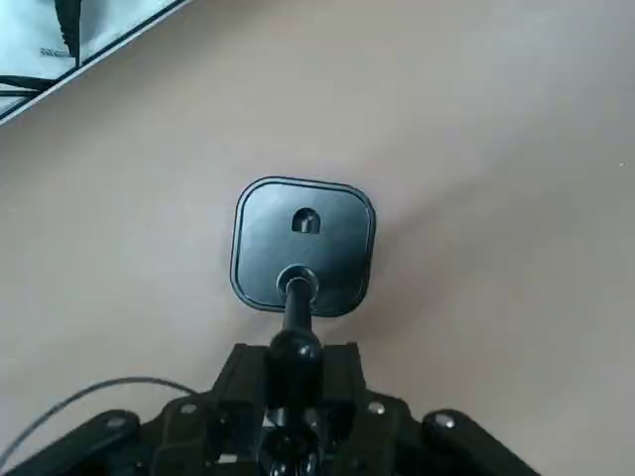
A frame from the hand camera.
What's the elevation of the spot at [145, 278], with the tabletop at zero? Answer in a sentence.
It's 0.0 cm up.
